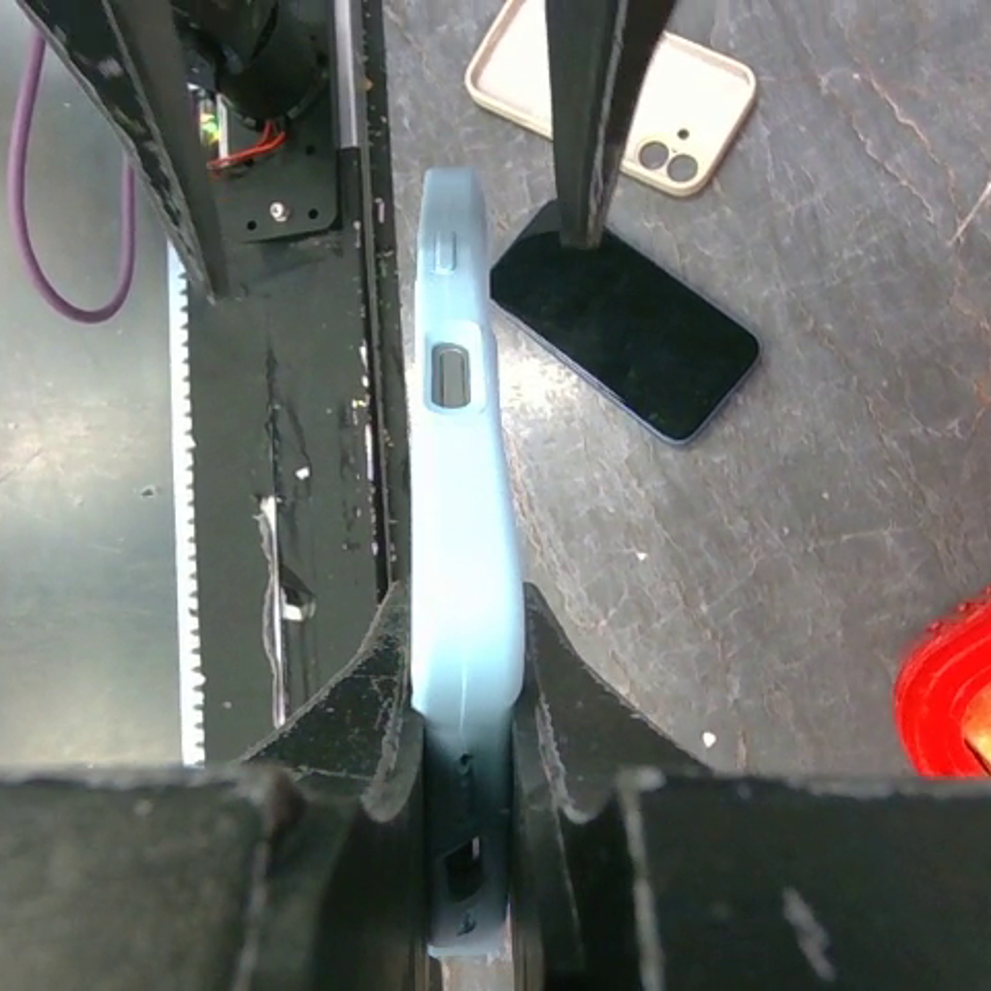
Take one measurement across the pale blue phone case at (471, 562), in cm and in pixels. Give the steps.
Real span: about 1.2 cm
Edges: (411, 562), (518, 562)
Span in pixels = 518 - 411 = 107 px
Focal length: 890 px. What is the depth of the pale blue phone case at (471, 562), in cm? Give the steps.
Depth = focal length * real span / span in pixels = 890 * 1.2 / 107 = 10.0 cm
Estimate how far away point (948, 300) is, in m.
0.442
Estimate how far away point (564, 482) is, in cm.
48.2
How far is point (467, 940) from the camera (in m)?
0.103
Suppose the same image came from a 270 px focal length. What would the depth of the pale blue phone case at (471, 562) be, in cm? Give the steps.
Depth = focal length * real span / span in pixels = 270 * 1.2 / 107 = 3.0 cm
